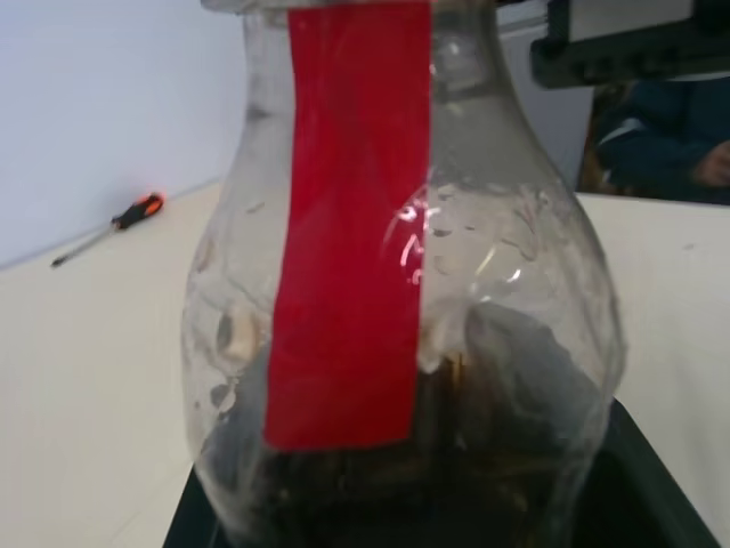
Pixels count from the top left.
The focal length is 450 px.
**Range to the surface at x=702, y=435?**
approximately 0.252 meters

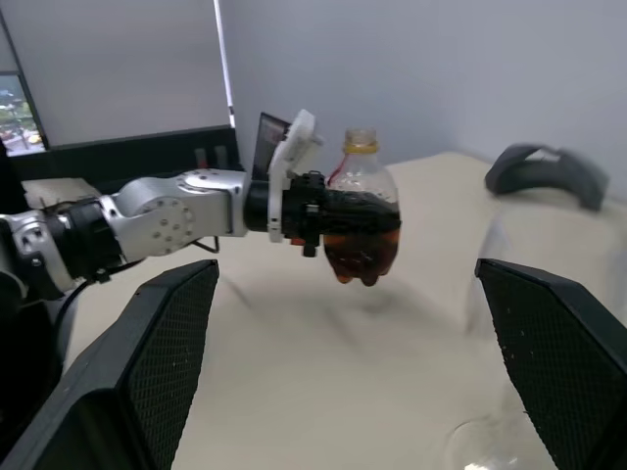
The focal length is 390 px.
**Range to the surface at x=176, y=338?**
approximately 0.074 meters

